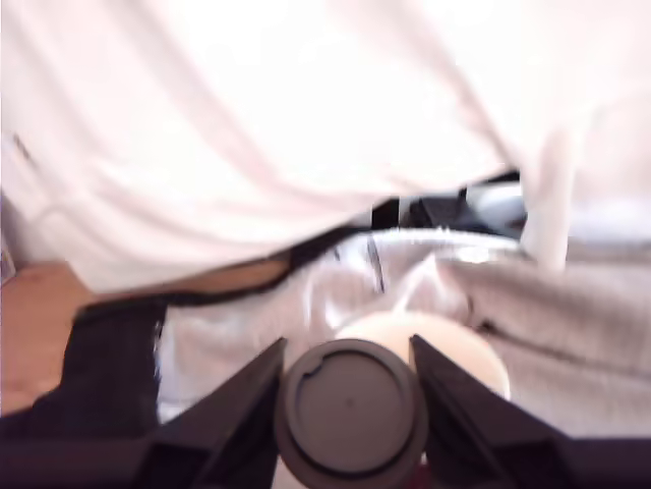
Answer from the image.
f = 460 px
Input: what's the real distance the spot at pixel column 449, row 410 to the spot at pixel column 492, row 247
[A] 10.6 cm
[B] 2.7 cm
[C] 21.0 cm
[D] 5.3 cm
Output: [C] 21.0 cm
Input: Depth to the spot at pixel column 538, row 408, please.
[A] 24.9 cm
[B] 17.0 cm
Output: [A] 24.9 cm
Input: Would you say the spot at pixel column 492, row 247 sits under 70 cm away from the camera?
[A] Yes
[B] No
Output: [A] Yes
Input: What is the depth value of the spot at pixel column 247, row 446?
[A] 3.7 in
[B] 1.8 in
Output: [A] 3.7 in
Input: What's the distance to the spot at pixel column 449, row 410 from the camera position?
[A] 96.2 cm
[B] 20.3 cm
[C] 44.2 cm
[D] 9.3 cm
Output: [D] 9.3 cm
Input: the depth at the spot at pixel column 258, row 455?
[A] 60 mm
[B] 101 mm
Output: [B] 101 mm
